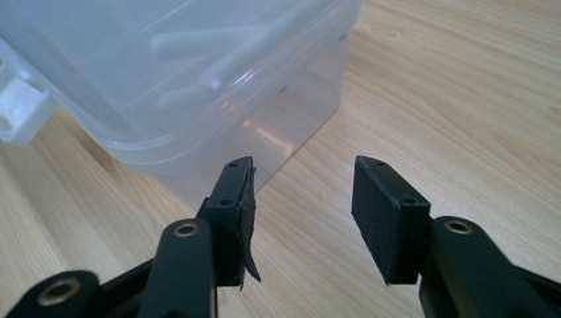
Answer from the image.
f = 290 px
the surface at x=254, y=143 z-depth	19 centimeters.
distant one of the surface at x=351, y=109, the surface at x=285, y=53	The surface at x=351, y=109.
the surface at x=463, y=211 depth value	20 centimeters.
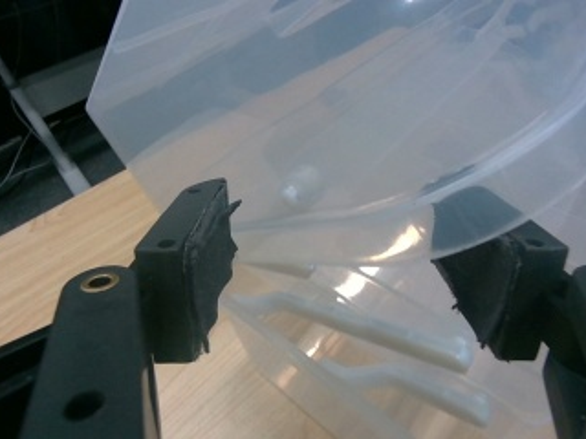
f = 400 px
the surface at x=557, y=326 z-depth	7 centimeters.
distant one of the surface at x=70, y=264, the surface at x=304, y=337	The surface at x=70, y=264.
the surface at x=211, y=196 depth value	10 centimeters.
